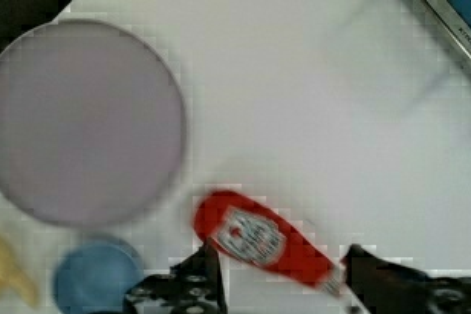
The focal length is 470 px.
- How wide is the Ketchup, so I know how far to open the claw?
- Approx. 2.6 inches
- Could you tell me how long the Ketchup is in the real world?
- Approx. 7.4 inches
